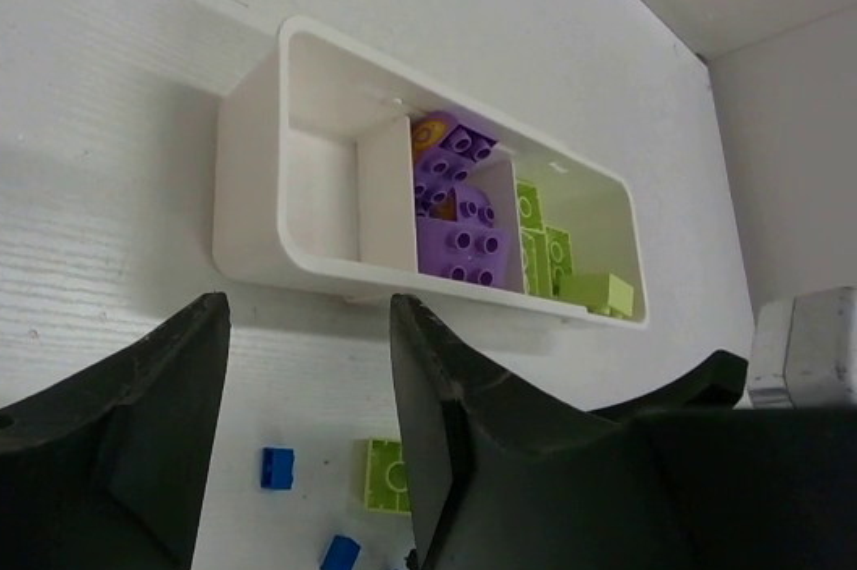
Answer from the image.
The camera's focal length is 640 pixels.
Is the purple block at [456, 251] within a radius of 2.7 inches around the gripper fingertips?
no
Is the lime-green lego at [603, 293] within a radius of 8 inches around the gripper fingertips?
no
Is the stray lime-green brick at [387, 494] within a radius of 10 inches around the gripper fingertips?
yes
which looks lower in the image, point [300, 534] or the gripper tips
point [300, 534]
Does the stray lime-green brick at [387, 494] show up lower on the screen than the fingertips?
yes
